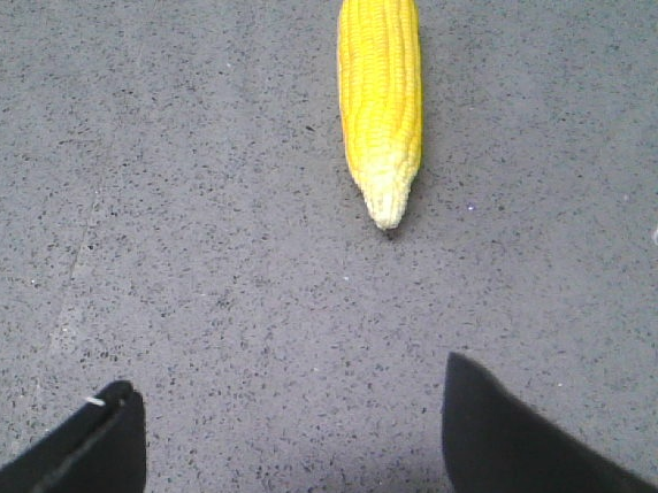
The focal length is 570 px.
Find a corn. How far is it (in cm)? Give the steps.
Location: (380, 83)
Edges: (342, 115), (421, 112)
Apparent span = √((421 − 342)² + (115 − 112)²) = 79 px
Real span ≈ 4.4 cm
Distance from the camera = focal length × real span / apparent span = 570 × 4.4 / 79 = 31.7 cm
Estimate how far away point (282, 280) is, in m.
0.305
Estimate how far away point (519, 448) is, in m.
0.085
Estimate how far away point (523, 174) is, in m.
0.343
